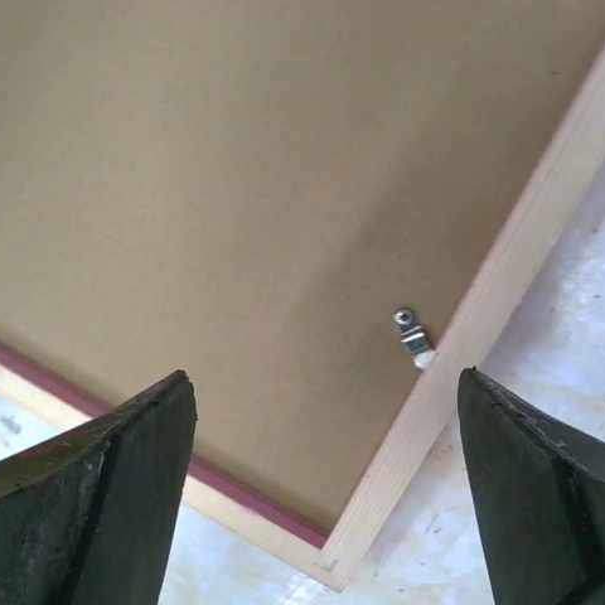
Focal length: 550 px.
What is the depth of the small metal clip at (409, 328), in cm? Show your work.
True size ~ 2.2 cm
Opposite edges: (399, 308), (427, 364)
Size in pixels = sqrt((427 - 399)**2 + (364 - 308)**2) = 63 px
Distance = focal length * true size / size in pixels = 550 * 2.2 / 63 = 19.2 cm
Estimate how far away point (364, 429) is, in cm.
21.5
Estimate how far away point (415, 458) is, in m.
0.20
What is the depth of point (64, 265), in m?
0.23
